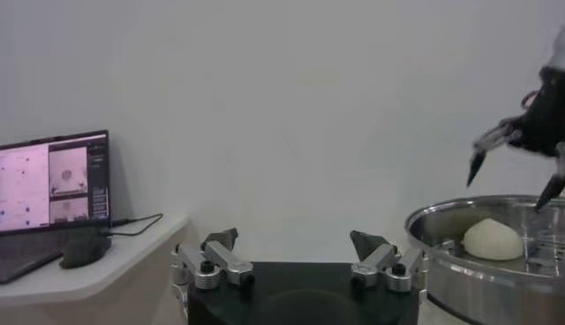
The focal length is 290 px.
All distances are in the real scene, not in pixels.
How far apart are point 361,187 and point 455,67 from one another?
34.4 cm

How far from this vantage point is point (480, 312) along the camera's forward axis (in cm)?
31.5

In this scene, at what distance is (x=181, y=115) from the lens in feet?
2.413

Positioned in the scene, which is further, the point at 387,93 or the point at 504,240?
the point at 387,93

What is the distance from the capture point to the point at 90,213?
0.720 metres

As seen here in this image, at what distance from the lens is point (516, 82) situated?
63.8 centimetres

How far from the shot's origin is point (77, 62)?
750 mm

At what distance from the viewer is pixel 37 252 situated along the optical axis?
570 millimetres

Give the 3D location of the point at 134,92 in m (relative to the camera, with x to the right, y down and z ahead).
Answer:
(-0.384, -0.183, 0.743)

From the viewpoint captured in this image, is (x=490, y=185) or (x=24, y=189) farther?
(x=24, y=189)

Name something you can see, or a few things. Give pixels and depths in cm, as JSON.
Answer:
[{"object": "steamer wall", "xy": [477, 283], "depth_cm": 31.0}, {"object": "bun", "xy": [492, 239], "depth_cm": 46.3}]

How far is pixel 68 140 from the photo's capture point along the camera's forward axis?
2.432 feet

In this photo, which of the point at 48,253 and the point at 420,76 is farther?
the point at 420,76

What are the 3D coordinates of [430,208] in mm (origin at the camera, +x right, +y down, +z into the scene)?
(262, 81, 518)

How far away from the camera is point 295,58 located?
691 mm

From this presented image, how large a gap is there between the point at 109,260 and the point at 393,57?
72.1 centimetres

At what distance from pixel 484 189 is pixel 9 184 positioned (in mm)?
1193

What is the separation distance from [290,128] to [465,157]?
1.362 ft
